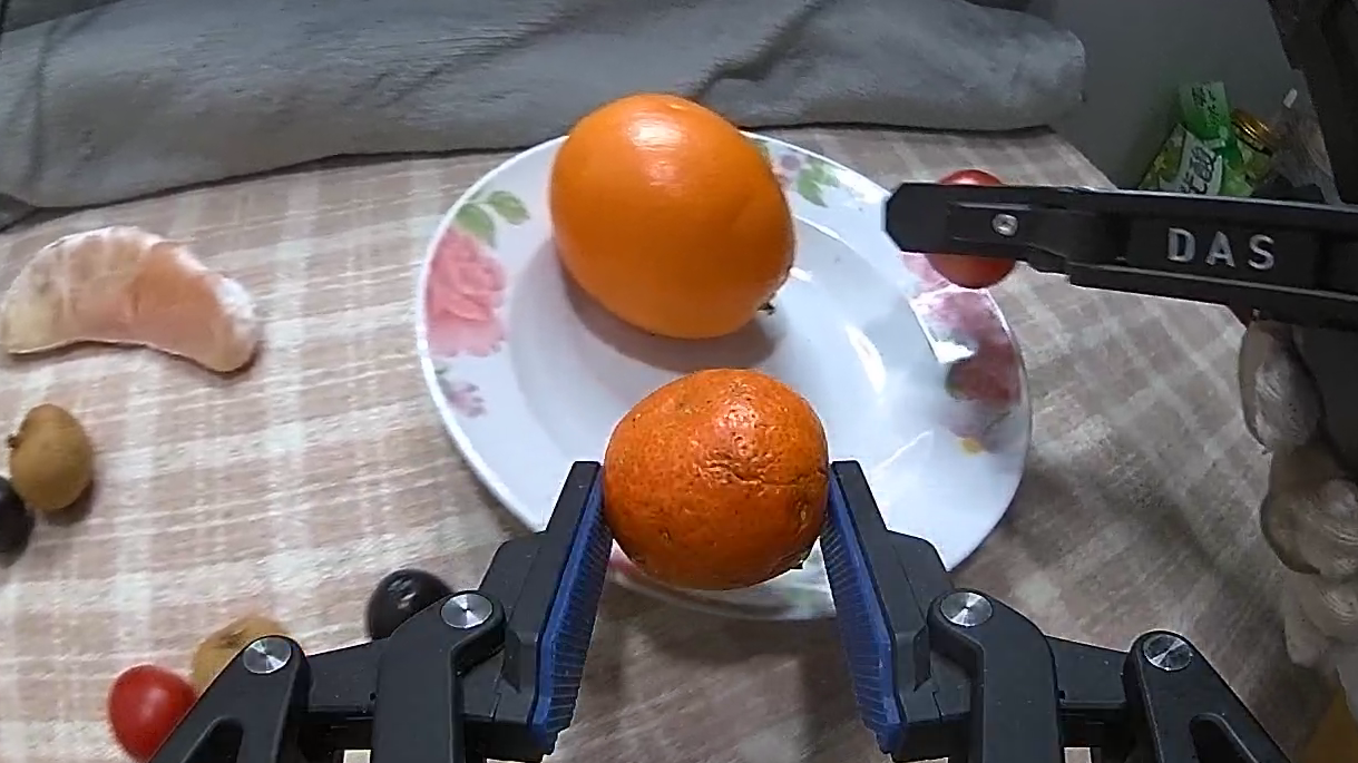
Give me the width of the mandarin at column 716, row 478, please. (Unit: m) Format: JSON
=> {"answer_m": 0.037}
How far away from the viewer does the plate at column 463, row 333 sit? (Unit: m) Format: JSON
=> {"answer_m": 0.167}
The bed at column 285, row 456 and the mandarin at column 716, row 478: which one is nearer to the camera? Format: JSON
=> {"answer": "mandarin"}
